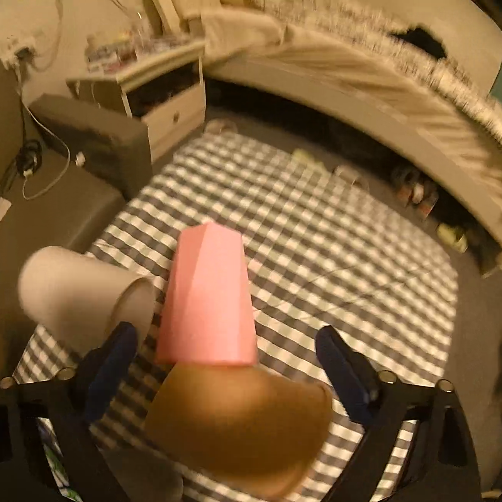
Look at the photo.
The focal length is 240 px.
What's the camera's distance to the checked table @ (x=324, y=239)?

about 21.5 cm

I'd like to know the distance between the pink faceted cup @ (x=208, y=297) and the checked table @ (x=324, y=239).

about 13.7 cm

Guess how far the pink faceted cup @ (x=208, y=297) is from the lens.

about 13.8 cm

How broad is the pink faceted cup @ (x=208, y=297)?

about 5.4 cm

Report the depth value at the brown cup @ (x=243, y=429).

about 9.3 cm

